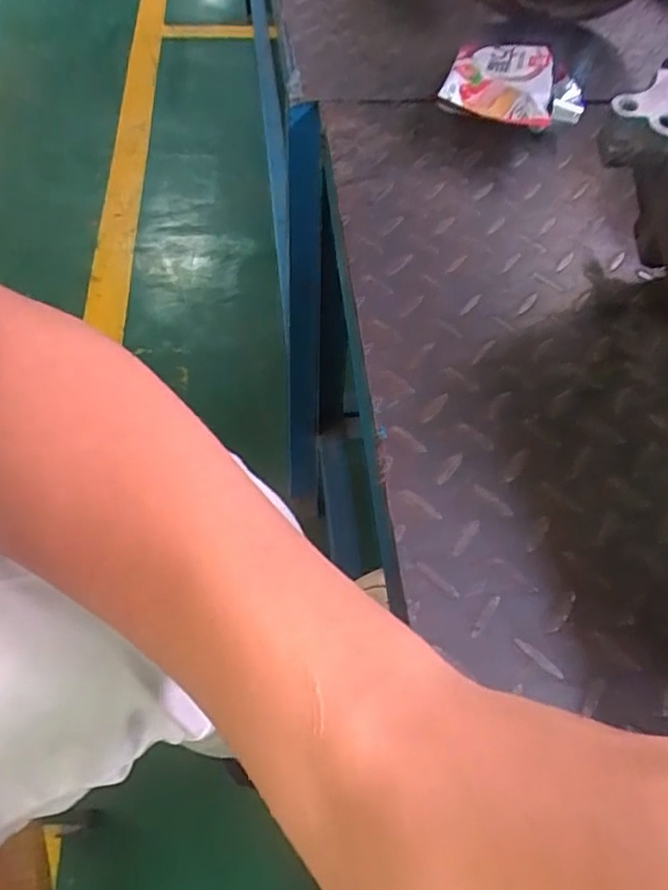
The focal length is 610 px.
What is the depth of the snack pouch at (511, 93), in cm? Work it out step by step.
Edge pixels: (446, 75), (584, 107)
Real size ~ 11.8 cm
Size in pixels = sqrt((584 - 446)**2 + (107 - 75)**2) = 142 px
Distance from the camera = focal length * real size / size in pixels = 610 * 11.8 / 142 = 50.7 cm
